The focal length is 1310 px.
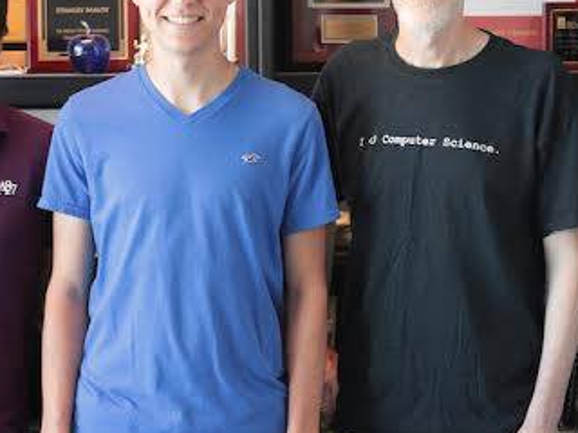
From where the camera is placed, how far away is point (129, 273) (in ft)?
6.44

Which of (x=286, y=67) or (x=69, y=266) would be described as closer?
(x=69, y=266)

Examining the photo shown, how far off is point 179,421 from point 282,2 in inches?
40.1

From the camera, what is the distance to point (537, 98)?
2033 millimetres

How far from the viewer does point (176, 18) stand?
195 cm

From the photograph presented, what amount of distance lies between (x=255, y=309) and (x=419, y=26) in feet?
1.66

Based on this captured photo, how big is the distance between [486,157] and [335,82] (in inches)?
11.6

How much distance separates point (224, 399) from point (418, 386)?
1.04ft

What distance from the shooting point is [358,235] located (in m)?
2.09

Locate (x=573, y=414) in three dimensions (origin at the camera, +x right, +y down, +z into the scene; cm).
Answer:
(57, 40, 260)

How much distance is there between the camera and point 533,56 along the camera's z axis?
2.06m

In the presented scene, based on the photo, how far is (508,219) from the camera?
2.03 meters

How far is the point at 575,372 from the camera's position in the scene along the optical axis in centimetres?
258

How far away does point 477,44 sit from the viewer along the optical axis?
6.81 feet

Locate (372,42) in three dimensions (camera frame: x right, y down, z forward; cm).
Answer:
(14, -29, 216)

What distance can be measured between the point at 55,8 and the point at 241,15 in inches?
14.3

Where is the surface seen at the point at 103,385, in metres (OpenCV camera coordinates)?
(-0.28, 0.25, 1.97)

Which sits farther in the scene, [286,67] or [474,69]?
[286,67]

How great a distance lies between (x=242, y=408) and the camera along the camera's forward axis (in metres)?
1.94

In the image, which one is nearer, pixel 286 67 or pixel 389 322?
pixel 389 322

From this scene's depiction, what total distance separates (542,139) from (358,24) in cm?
68
